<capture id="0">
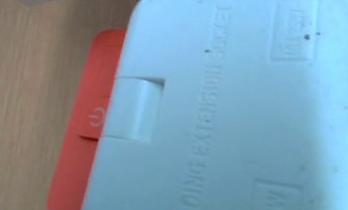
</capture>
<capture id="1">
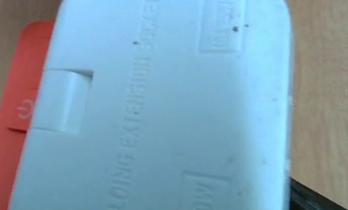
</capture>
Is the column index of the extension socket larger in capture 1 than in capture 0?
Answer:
no
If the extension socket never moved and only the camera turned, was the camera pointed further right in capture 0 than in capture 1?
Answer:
no
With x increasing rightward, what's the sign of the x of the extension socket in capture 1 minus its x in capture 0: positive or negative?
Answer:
negative
